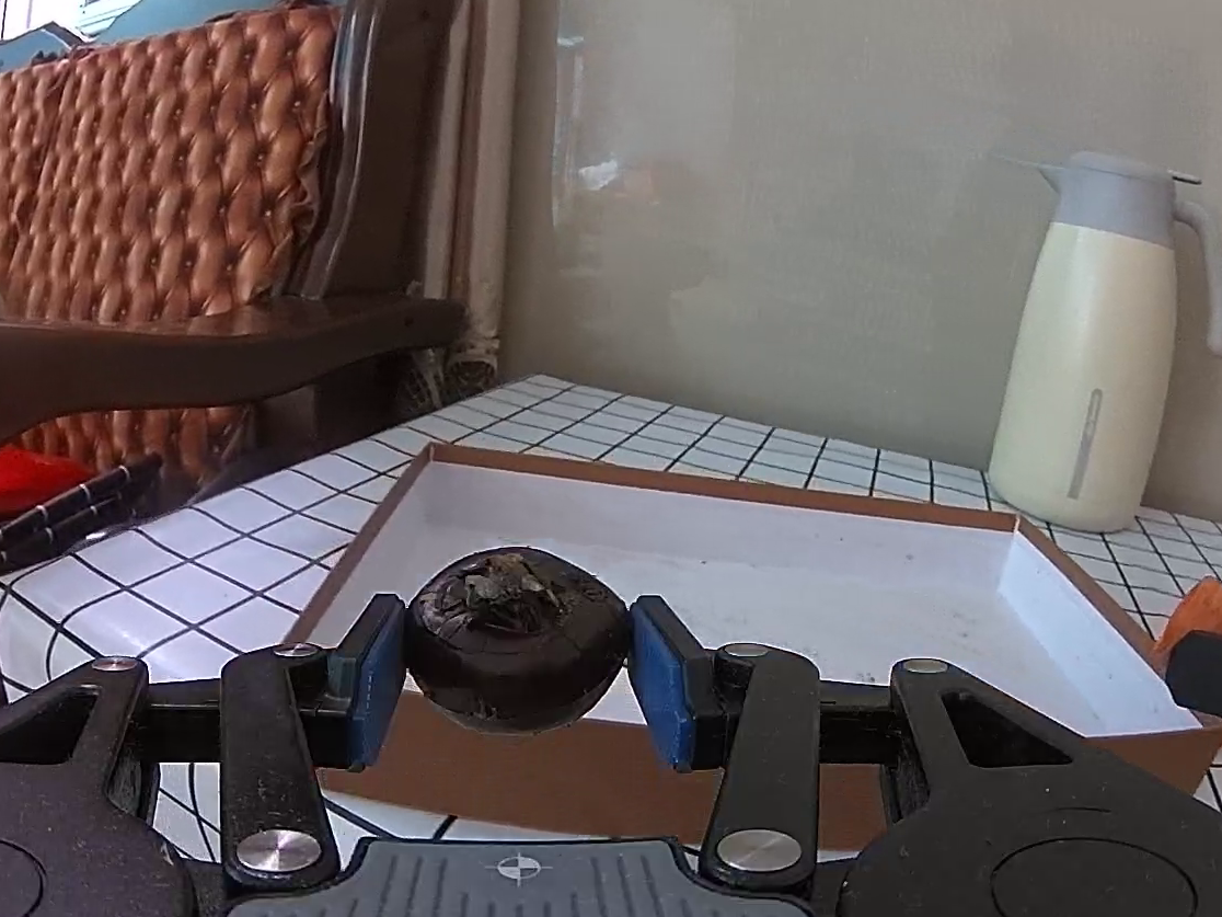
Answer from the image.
width of the dark round fruit @ (517, 642)? -> 37mm
closer one? the dark round fruit @ (517, 642) / the cream thermos jug @ (1088, 379) -> The dark round fruit
